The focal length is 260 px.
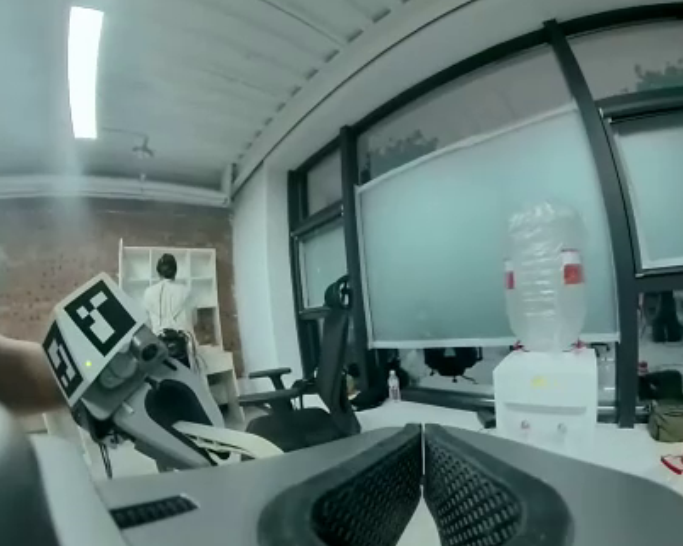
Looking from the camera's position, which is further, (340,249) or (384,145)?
(340,249)

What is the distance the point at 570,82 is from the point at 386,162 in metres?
1.32

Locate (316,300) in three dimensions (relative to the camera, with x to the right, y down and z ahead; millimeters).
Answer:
(-235, 253, 2482)

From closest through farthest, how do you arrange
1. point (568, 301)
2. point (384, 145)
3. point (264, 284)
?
point (568, 301) < point (384, 145) < point (264, 284)

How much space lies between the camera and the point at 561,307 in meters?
0.52

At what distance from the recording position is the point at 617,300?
2.210ft

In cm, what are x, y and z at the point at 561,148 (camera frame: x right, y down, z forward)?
(104.3, -67.8, 92.2)

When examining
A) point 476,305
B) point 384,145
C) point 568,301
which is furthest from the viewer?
point 384,145

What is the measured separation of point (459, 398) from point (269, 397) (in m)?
1.09

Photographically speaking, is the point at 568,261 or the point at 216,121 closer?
the point at 568,261

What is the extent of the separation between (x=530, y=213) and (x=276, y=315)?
2337 mm

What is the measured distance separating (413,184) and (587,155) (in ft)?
3.49

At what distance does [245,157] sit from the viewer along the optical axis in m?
2.96

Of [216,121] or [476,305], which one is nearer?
[476,305]

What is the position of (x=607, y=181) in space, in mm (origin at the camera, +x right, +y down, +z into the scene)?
(1120, -461, 714)

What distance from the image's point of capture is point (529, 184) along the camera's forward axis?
1057mm

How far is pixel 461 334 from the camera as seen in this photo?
4.446 feet

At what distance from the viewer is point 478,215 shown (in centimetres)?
128.4

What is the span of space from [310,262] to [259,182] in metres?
1.09

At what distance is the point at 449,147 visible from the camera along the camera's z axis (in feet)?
4.72

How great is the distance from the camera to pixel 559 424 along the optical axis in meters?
0.47

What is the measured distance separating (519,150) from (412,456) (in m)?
1.55

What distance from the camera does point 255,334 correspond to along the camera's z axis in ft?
9.28
